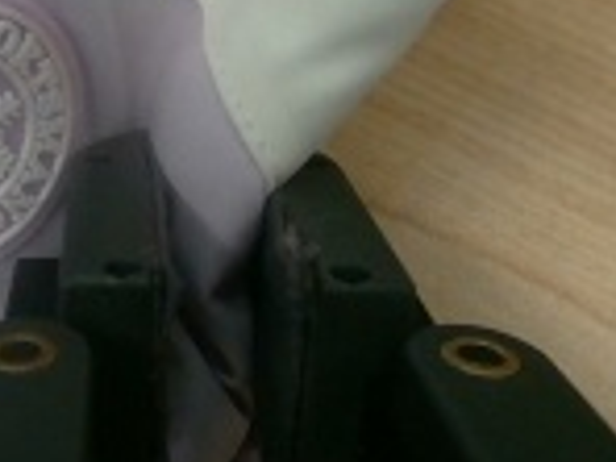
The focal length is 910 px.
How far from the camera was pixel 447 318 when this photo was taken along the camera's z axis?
129mm

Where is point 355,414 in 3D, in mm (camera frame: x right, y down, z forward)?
(4, 15, 80)

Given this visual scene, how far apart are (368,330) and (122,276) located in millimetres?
21

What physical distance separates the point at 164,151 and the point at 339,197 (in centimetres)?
1.8

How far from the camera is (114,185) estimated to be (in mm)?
85

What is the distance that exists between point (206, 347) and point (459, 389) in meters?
0.035

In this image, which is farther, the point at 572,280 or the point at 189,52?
the point at 572,280

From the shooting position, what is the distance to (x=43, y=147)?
0.087m

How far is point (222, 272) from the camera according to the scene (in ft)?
0.309

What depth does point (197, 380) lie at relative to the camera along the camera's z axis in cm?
9.6

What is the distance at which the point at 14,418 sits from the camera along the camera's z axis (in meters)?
0.059

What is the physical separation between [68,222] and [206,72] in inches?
0.84

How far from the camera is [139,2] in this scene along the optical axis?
0.089 meters

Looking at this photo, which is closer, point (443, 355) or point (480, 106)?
point (443, 355)

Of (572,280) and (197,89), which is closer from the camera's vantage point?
(197,89)

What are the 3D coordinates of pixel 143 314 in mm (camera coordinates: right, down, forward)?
(-13, 7, 72)

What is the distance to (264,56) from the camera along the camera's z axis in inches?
3.54

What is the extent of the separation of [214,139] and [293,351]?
24mm

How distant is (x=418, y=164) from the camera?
135 millimetres

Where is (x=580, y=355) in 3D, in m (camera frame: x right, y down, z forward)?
(0.034, 0.016, 0.129)
